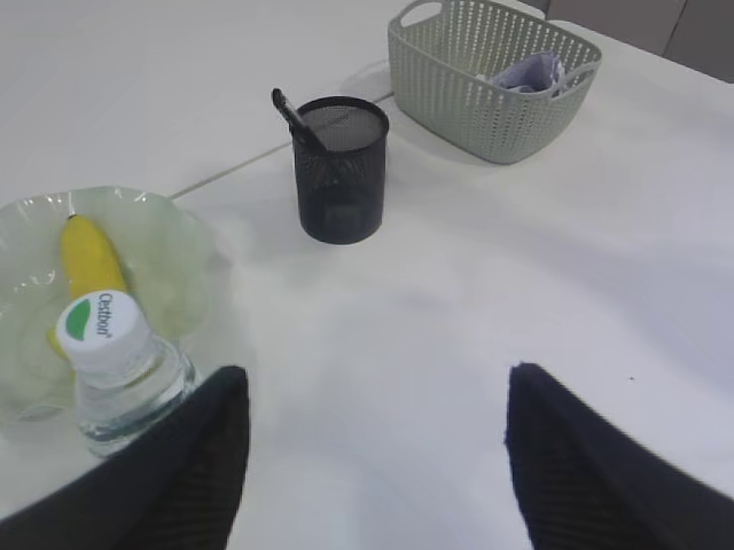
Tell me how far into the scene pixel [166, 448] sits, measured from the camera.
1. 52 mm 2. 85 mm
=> 2
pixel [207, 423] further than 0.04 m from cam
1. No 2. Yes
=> 2
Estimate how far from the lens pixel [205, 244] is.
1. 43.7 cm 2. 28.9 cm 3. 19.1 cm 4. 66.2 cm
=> 1
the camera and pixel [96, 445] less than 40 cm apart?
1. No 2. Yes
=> 2
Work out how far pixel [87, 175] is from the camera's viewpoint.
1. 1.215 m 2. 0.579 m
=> 2
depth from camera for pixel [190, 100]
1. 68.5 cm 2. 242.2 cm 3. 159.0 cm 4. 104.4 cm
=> 1
